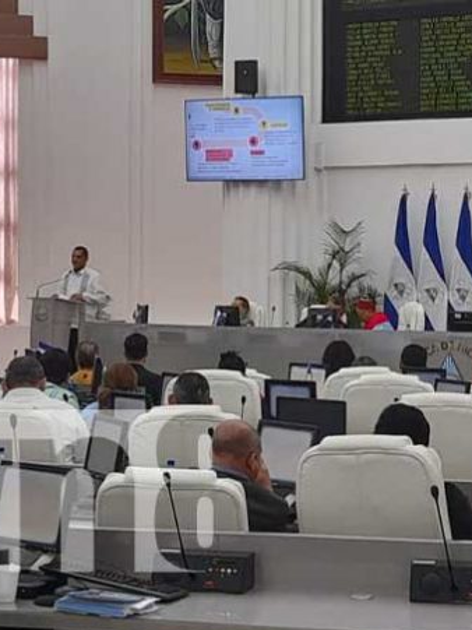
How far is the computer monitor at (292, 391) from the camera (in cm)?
923.4
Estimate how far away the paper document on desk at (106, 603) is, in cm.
414.5
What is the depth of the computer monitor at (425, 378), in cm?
1083.6
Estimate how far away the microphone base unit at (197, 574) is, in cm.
440.2
